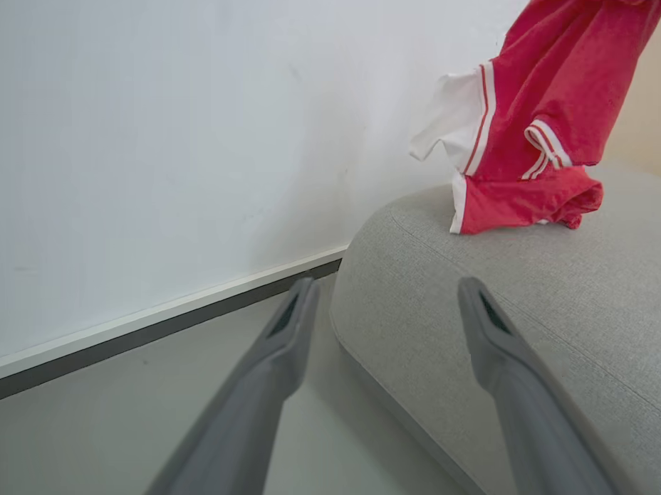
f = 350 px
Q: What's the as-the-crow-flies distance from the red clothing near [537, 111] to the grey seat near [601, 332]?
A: Close to 9.3 inches.
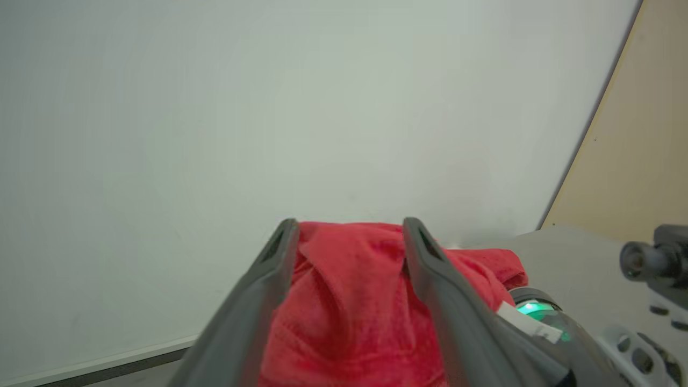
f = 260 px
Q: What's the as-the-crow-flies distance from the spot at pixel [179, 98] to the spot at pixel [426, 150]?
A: Close to 26.6 inches.
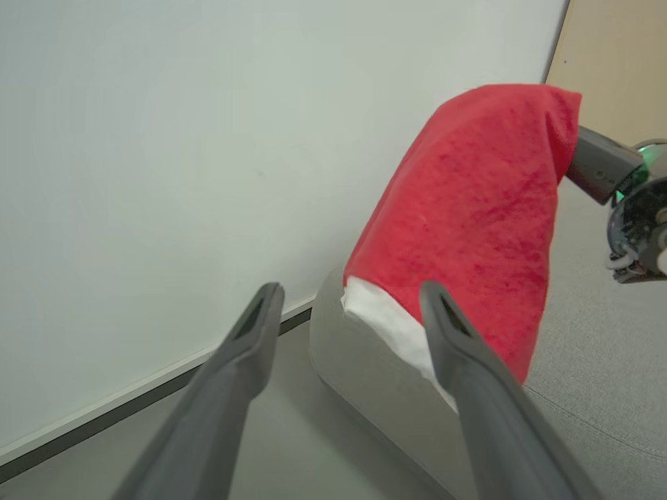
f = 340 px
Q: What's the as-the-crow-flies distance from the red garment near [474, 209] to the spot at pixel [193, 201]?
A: Close to 21.6 inches.
